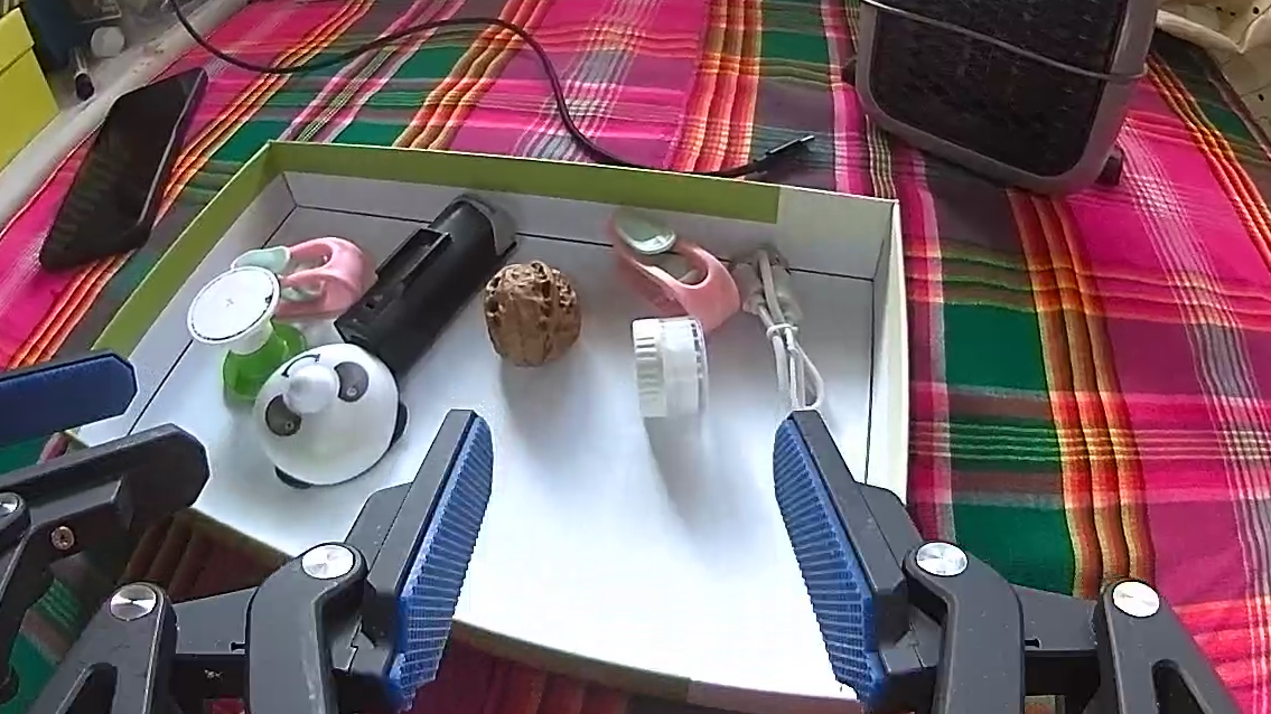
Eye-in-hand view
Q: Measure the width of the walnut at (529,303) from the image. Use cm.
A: 2.7 centimeters
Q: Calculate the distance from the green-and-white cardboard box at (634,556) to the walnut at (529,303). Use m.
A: 0.076 meters
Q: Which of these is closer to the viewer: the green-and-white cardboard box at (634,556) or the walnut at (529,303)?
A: the green-and-white cardboard box
